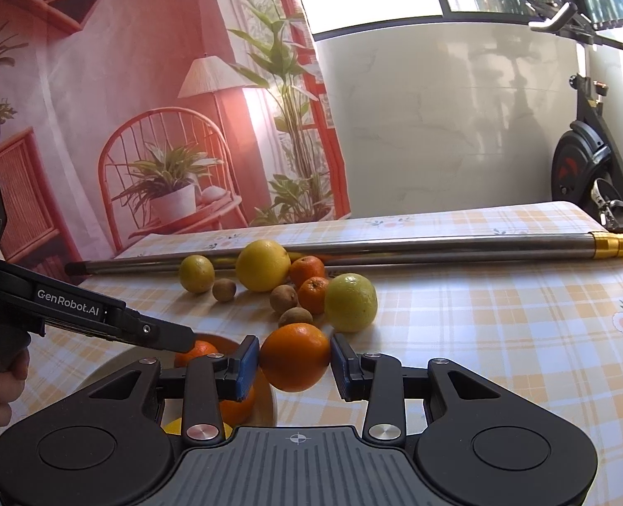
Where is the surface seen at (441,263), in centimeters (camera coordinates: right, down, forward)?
(14.0, 1.0, 31.2)

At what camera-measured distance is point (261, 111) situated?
3.155 feet

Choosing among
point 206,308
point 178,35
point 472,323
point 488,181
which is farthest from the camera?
point 488,181

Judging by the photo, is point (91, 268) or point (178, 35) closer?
point (91, 268)

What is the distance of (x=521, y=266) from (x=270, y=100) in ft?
3.15

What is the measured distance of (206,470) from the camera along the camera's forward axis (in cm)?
4.3

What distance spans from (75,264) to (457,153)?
1.45 metres

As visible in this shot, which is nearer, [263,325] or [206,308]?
[263,325]

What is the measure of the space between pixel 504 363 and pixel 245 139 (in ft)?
3.13

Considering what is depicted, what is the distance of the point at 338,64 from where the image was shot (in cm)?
118.5

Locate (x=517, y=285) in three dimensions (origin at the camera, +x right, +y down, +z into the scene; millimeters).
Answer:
(200, 28, 250)

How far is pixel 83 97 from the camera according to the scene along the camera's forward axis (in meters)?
0.57

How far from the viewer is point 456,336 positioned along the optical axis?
219mm

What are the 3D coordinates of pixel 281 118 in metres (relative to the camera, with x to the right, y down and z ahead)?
(-0.103, -0.477, 1.021)

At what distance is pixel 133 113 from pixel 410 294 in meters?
0.82

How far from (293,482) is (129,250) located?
2.382 feet

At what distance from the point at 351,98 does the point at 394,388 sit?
1379 mm

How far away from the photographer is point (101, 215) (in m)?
0.69

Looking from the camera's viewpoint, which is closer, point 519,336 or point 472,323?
point 519,336

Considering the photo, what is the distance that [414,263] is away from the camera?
32.0cm

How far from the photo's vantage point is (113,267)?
50.4 centimetres

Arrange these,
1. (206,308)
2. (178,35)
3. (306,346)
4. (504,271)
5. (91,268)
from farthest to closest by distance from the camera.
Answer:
(178,35), (91,268), (206,308), (504,271), (306,346)

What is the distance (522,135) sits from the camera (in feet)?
3.55
